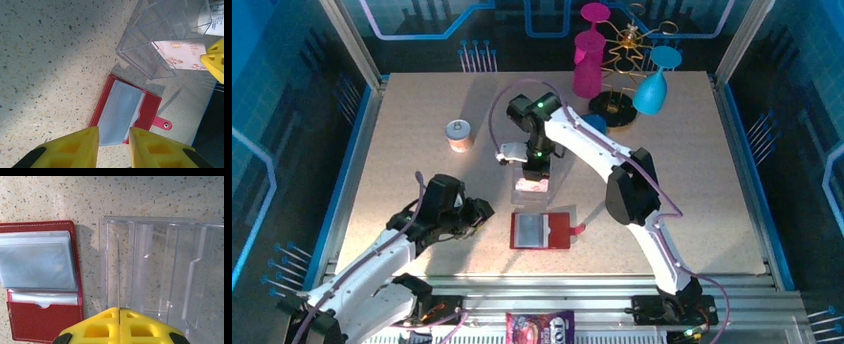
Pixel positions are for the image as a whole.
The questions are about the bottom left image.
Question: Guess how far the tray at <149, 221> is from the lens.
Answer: It's about 6.1 inches away.

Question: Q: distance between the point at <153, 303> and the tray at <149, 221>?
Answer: They're about 3.6 inches apart.

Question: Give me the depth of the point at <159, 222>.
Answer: Approximately 6.0 inches.

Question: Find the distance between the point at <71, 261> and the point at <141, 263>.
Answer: About 2.9 inches.

